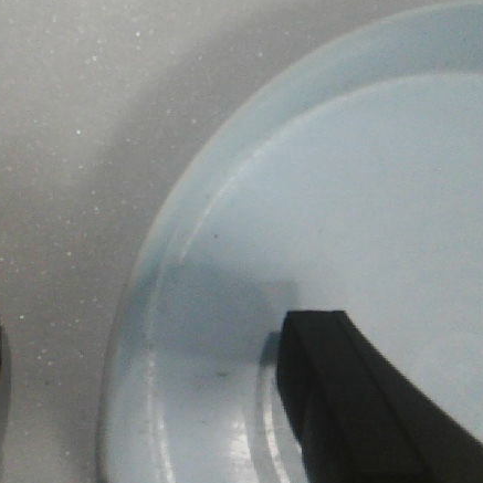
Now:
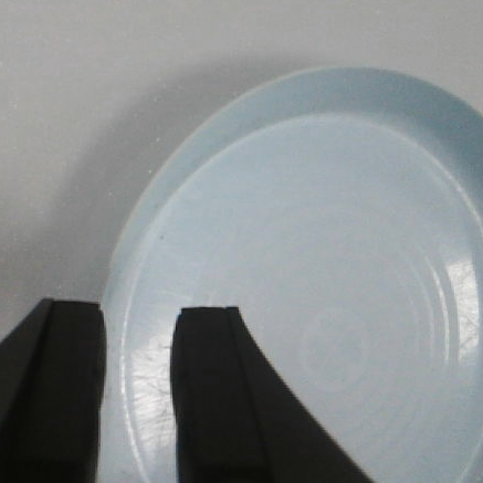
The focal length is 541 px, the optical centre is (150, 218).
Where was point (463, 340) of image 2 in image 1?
out of view
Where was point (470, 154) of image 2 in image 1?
out of view
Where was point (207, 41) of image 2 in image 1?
out of view
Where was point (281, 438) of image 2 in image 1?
on the gripper
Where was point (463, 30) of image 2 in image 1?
out of view
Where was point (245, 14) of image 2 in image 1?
out of view
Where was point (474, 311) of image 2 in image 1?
out of view
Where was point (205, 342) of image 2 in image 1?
on the gripper
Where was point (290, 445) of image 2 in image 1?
on the gripper
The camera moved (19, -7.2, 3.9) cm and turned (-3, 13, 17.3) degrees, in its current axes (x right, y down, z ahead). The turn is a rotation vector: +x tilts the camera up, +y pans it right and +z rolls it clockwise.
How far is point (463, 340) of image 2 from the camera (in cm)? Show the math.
In image 1: out of view, so can't triangulate
Depth ≈ 21.1 cm
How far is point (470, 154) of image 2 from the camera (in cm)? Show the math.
In image 1: out of view, so can't triangulate
Depth ≈ 20.4 cm
